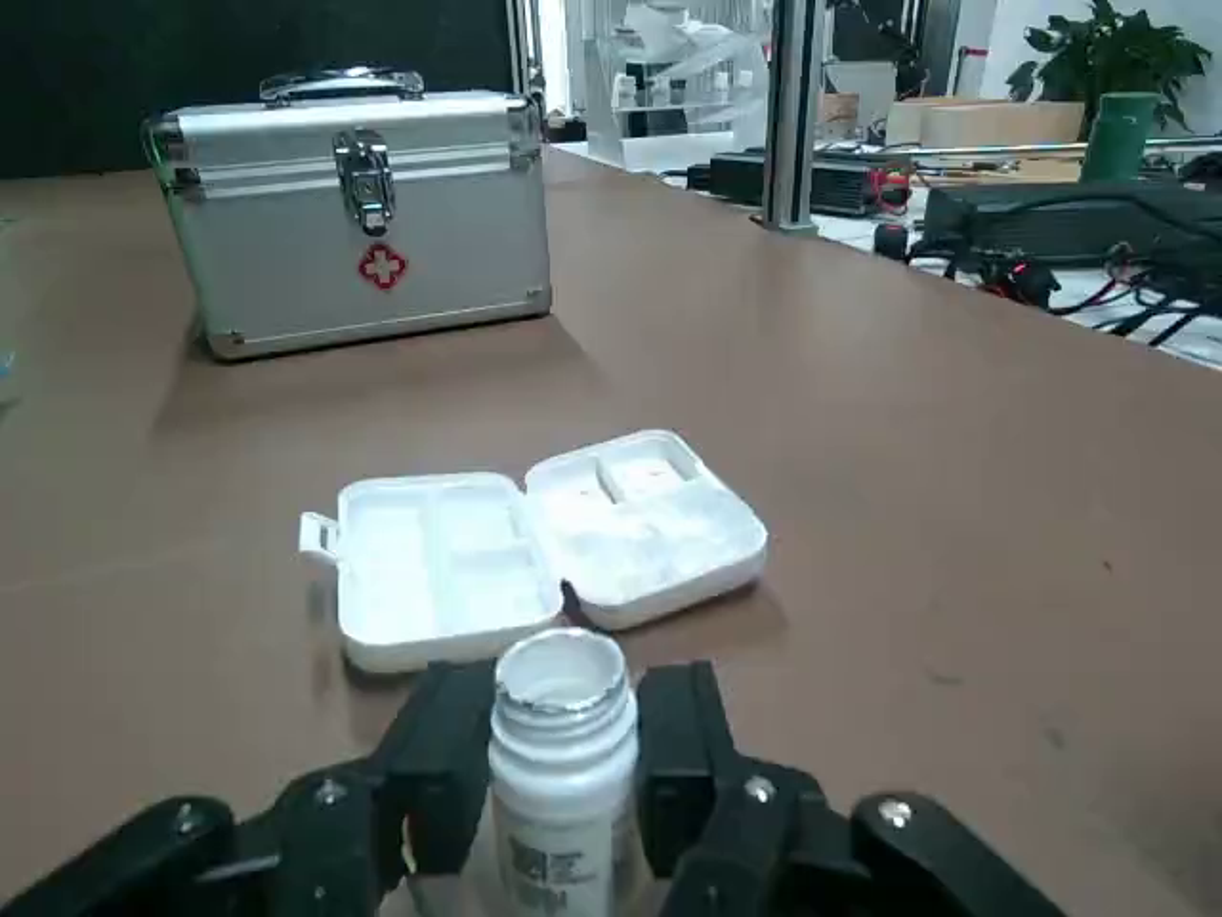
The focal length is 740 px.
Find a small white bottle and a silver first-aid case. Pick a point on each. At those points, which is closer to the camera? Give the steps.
Small white bottle: pixel (562, 749), depth ≈ 12.0 cm
Silver first-aid case: pixel (354, 205), depth ≈ 49.0 cm
Comparison: 12.0 < 49.0
Answer: small white bottle
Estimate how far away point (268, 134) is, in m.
0.460
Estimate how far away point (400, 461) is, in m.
0.386
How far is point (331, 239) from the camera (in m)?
0.499
